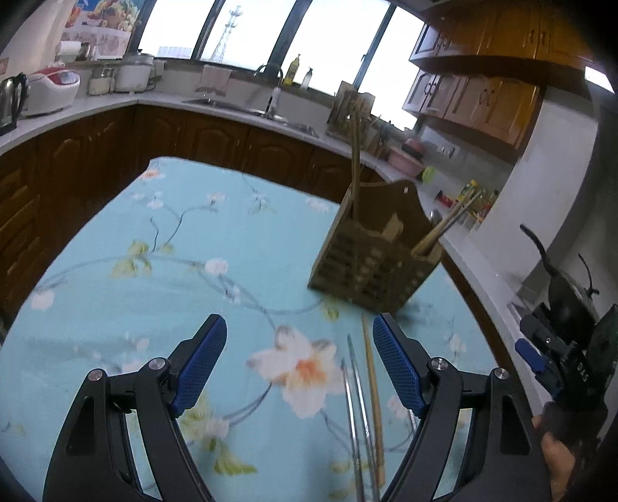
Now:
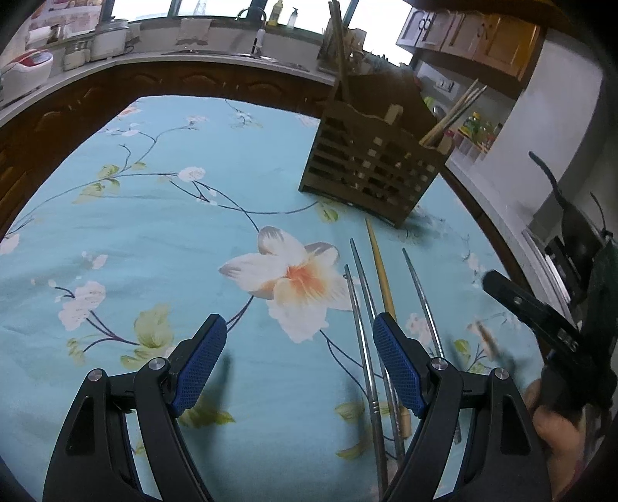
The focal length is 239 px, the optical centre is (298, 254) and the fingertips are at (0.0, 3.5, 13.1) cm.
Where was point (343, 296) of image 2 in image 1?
[339, 383]
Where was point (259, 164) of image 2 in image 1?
[274, 259]
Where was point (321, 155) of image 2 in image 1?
[329, 263]
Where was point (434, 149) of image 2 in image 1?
[424, 259]
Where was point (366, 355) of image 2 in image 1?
[353, 428]
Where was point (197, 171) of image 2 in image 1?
[222, 264]
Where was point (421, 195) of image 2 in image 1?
[410, 295]
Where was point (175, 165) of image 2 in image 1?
[201, 254]
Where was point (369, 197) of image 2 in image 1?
[366, 297]
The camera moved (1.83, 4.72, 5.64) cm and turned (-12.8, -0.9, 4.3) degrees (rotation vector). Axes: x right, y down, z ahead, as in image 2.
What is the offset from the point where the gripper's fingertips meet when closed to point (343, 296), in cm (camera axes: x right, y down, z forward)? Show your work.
In image 1: (339, 383)
Lens distortion: too large to triangulate
Depth by eye ≈ 19.6 cm
Right of the camera ≈ 3.8 cm
Down from the camera ≈ 3.6 cm
Offset = (right, down, depth) − fingertips = (3.8, 3.6, 19.6) − (0.0, 3.5, 13.1) = (3.8, 0.1, 6.5) cm
If I closed now, would that point be between the fingertips? no
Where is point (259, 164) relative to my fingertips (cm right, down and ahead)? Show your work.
In image 1: (274, 259)
Lens distortion: too large to triangulate
Depth by eye ≈ 29.2 cm
Right of the camera ≈ -5.0 cm
Down from the camera ≈ -11.6 cm
Offset = (right, down, depth) − fingertips = (-5.0, -11.6, 29.2) − (0.0, 3.5, 13.1) = (-5.0, -15.1, 16.1) cm
If I closed now, would that point be between the fingertips? no
